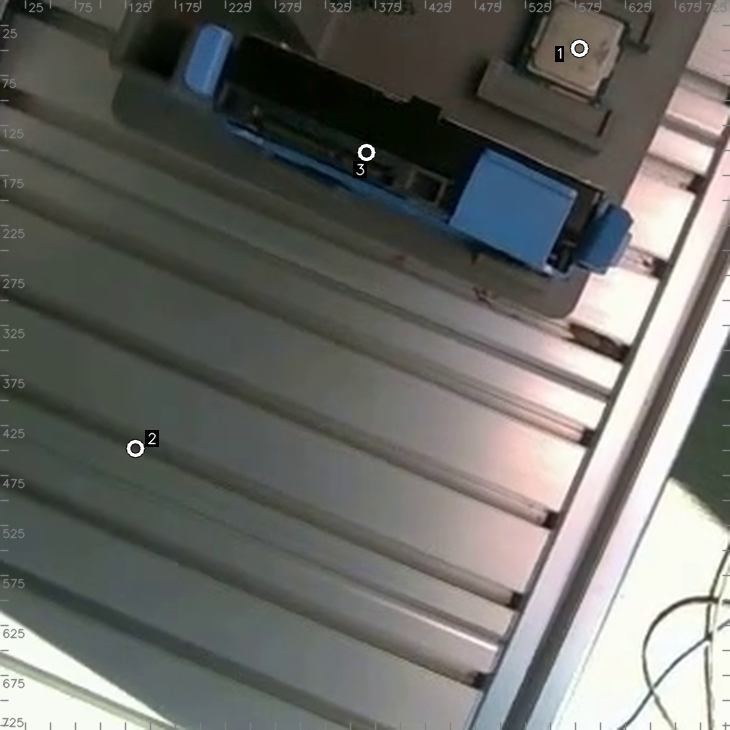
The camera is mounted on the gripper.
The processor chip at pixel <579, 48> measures 0.034 meters across.
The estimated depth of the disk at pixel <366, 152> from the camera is 0.220 meters.
